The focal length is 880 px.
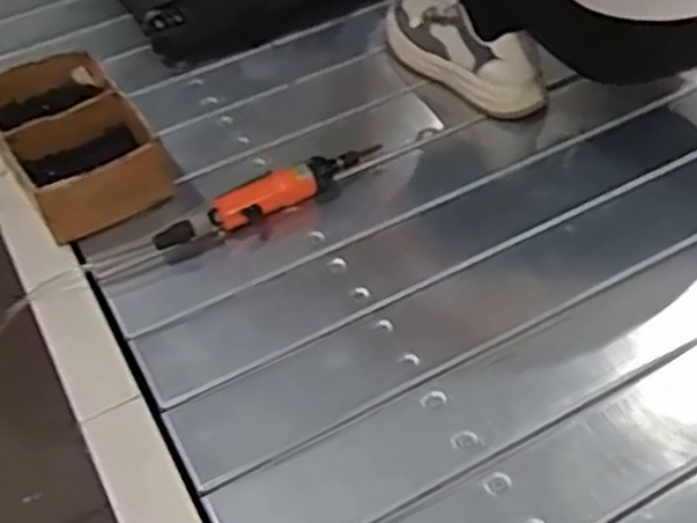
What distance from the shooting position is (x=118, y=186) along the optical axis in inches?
39.65

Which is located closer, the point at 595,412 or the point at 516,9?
the point at 595,412

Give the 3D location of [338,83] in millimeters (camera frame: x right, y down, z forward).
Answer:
(-14, -241, 1197)

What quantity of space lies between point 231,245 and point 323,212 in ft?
0.365

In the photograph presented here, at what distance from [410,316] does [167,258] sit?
279 mm

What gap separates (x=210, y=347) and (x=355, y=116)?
387 mm

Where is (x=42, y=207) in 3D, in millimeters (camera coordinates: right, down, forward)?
(-340, -60, 979)

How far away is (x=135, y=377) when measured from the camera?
34.99 inches

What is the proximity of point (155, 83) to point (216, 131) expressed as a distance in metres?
0.167

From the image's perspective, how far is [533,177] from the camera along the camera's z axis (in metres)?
1.048

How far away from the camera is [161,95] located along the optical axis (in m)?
1.223

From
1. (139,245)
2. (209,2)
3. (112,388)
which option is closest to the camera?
(112,388)

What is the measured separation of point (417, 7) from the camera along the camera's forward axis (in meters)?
1.208

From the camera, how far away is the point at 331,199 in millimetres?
1026

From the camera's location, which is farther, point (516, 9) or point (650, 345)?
point (516, 9)

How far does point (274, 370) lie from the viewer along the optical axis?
0.878 meters

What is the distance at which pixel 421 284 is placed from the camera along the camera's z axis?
3.063ft

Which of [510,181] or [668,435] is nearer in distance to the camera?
[668,435]

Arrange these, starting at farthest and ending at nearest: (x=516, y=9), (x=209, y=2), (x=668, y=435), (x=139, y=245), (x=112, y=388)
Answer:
(x=516, y=9) > (x=209, y=2) > (x=139, y=245) > (x=112, y=388) > (x=668, y=435)

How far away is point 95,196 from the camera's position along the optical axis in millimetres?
989

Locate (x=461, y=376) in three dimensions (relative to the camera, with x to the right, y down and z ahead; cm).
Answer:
(11.0, 11.2, 85.7)

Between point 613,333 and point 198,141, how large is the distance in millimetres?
587

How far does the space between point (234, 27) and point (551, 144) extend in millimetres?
488
